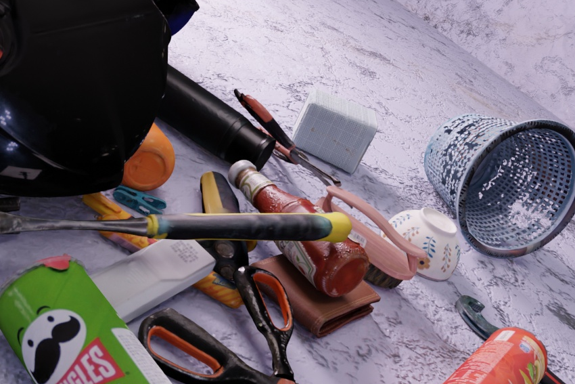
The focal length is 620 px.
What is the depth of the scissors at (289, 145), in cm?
82.0
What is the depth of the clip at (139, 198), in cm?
63.6
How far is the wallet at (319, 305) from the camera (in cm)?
64.7
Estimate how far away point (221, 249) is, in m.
0.62
